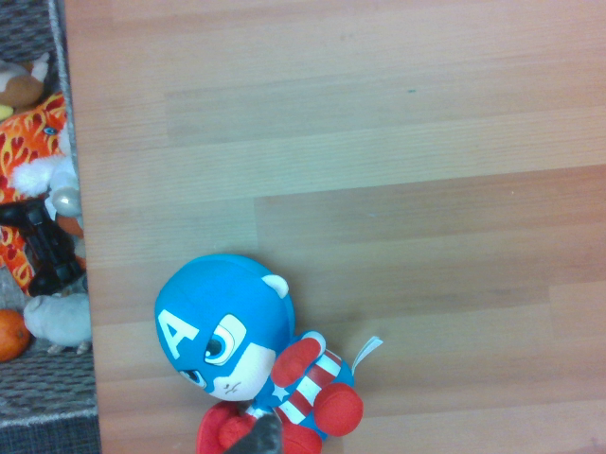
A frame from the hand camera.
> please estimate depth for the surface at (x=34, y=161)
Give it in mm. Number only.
826
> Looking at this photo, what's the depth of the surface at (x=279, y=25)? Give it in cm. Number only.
44.6
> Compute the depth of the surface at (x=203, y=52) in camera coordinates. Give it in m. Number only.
0.447
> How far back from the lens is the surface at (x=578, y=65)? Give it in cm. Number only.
44.0
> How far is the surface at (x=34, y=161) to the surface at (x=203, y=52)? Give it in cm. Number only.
49.0
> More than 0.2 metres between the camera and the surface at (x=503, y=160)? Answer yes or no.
yes
